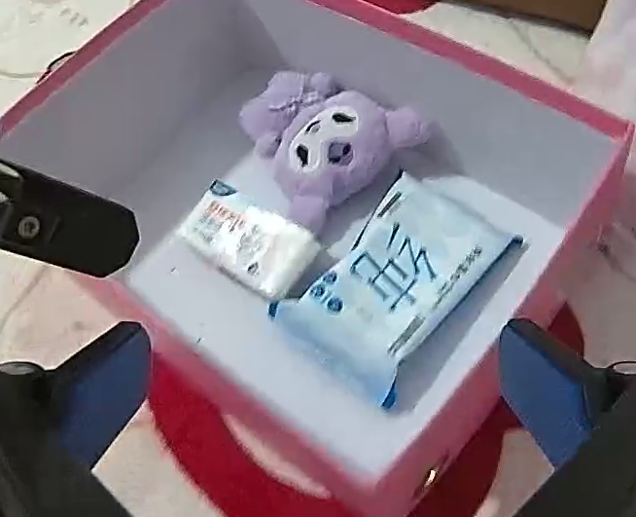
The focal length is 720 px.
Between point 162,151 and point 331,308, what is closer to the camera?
point 331,308

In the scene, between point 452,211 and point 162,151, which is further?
point 162,151

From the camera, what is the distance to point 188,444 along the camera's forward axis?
0.372 meters

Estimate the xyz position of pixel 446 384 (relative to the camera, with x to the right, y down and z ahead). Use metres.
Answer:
(0.067, 0.066, 0.372)

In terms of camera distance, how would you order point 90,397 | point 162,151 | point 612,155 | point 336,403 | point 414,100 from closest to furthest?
point 90,397 → point 612,155 → point 336,403 → point 414,100 → point 162,151

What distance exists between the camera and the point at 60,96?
1.301 ft

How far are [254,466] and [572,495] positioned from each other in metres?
0.313

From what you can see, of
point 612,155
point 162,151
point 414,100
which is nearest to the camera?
point 612,155

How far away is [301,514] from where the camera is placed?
1.140ft

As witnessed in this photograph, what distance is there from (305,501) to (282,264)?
0.129 metres

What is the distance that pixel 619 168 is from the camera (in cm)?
31.6

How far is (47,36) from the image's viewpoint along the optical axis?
0.568m

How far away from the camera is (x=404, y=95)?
0.414 m

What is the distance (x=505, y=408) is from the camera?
36.5cm

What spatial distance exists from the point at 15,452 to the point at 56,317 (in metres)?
0.373

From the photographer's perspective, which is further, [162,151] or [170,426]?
[162,151]

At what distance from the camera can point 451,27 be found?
1.626ft

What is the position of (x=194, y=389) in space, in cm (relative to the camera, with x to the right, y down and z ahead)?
(-6.7, 7.2, 38.8)

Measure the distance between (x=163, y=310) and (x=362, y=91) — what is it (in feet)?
0.592

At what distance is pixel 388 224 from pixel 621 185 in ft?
0.427

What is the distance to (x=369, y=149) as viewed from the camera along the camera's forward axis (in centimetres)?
41.8

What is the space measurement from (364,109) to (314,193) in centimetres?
5.9

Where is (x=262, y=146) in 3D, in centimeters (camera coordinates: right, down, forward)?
(-3.5, -6.9, 44.4)
